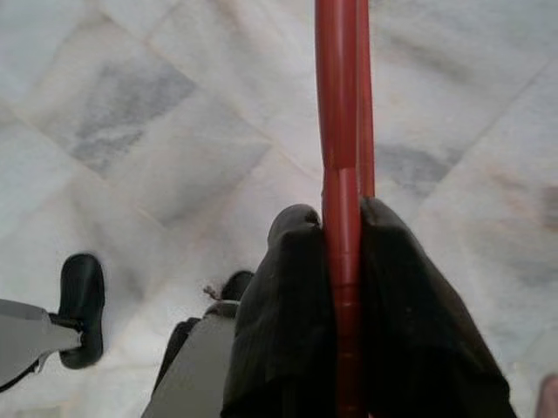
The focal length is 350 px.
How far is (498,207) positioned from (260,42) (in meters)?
0.541

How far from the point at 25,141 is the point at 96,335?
0.373m

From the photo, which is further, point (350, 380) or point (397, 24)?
point (397, 24)

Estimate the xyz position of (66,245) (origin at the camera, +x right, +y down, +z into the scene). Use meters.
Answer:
(-0.385, 0.071, 0.628)

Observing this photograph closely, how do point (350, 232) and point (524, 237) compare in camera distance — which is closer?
point (350, 232)

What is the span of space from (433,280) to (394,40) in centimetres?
71.5

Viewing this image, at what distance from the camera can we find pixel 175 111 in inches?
25.57

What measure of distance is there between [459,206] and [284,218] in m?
0.650

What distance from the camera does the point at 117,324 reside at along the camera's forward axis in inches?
24.39

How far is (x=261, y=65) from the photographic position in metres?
0.661

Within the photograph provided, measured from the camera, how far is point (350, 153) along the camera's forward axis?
7.3 centimetres

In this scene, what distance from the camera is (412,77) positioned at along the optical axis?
66.6 cm

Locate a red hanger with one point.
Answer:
[337, 113]

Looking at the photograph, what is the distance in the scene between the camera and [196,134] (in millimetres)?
647

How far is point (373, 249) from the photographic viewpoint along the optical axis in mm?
68

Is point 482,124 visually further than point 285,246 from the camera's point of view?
Yes

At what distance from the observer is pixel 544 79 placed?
2.221 ft

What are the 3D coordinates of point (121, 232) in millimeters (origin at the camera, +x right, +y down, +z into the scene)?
(-287, 49, 629)
